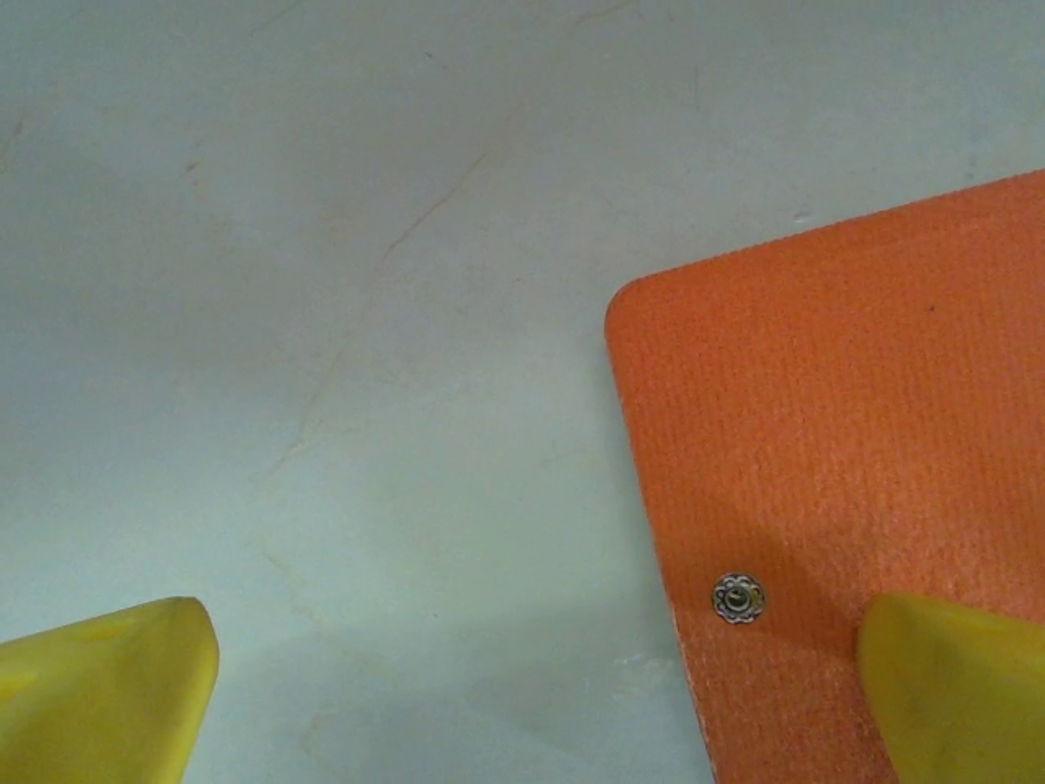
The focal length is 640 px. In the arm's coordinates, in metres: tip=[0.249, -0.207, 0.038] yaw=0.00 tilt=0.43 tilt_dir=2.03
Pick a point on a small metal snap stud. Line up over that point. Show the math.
Small metal snap stud: pixel (738, 596)
Where the gripper would land: (559, 575)
Error right in the picture ≈ 0.030 m
Error up in the picture ≈ 0.002 m
Picture right, in the arm's axes = (cos(yaw), sin(yaw)) = (cos(0.00), sin(0.00)) = (1.000, 0.000)
Picture up, in the arm's axes = (-sin(yaw), cos(yaw)) = (0.000, 1.000)
Move = error right × picture right + error up × picture up = 0.030 × (1.000, 0.000) + 0.002 × (0.000, 1.000) = (0.030, 0.002) m
New position = tip + move = (0.249, -0.207) + (0.030, 0.002) = (0.279, -0.205) m
Distance to move = √(0.030² + 0.002²) = 0.030 m
Lined up before moving (within 0.02 m)? 0.030 ≥ 0.02, so no
